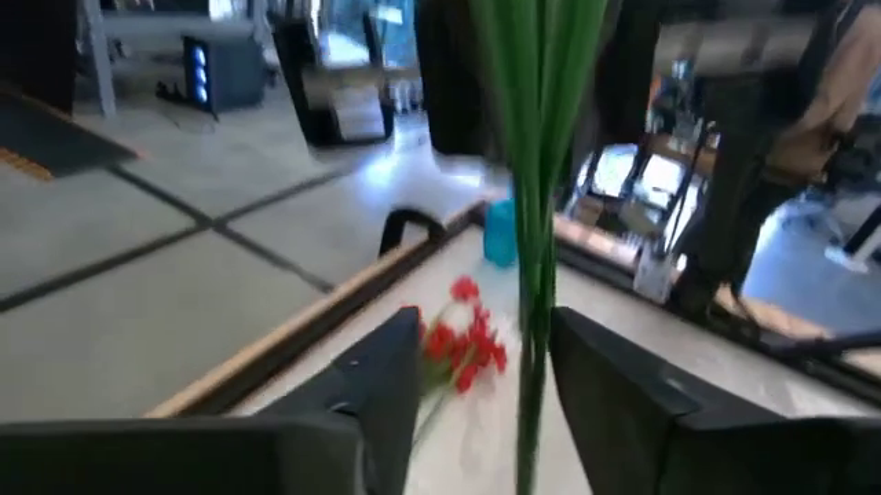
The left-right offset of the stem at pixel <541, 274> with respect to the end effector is 1.1 centimetres right.
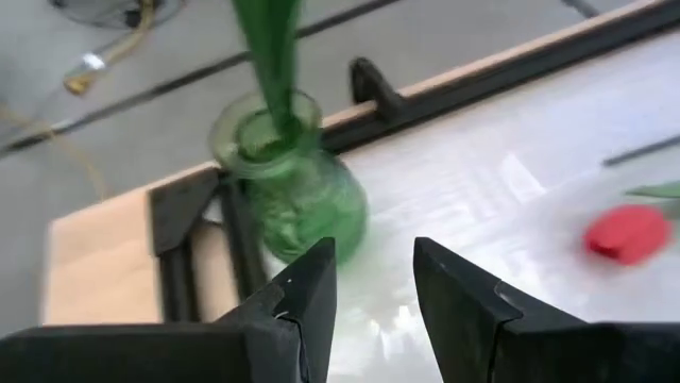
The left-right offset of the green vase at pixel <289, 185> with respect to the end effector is 3.7 centimetres left.
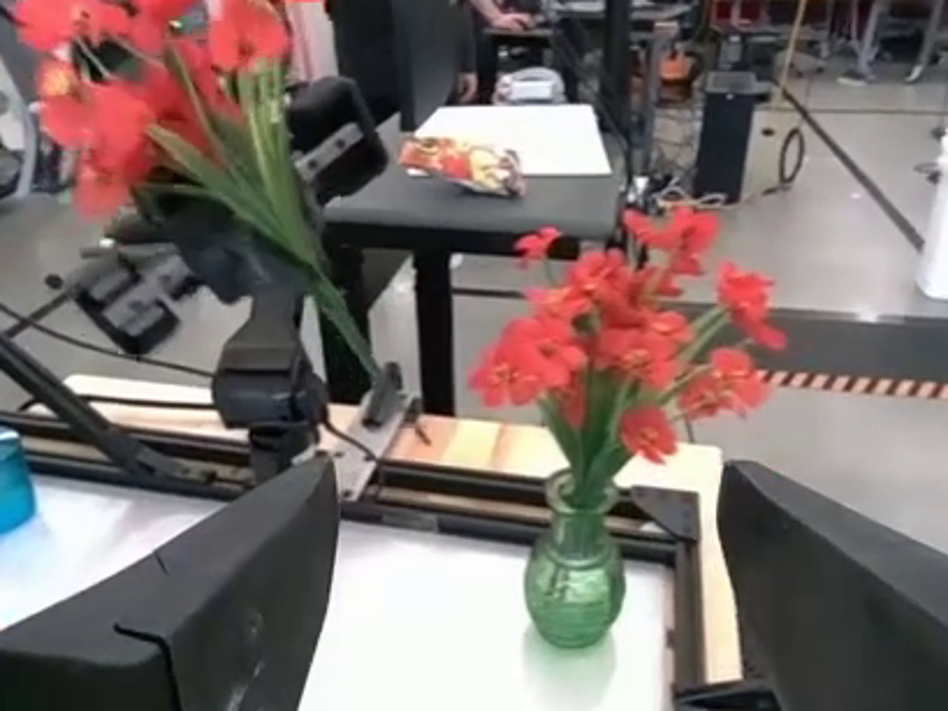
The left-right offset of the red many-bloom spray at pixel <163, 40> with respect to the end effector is 12.7 centimetres left.
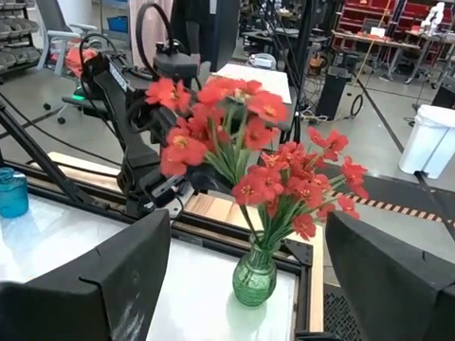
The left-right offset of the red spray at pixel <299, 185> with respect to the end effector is 8.2 centimetres right.
